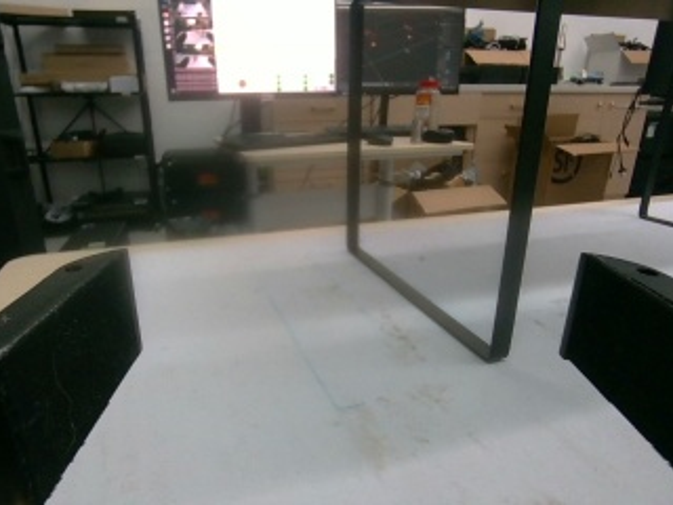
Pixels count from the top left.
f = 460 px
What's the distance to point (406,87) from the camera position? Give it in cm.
181.7 centimeters.

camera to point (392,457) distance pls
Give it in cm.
18.5 centimeters.

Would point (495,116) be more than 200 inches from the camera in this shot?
No.

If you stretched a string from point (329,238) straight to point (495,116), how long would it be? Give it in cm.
272.9 centimeters.

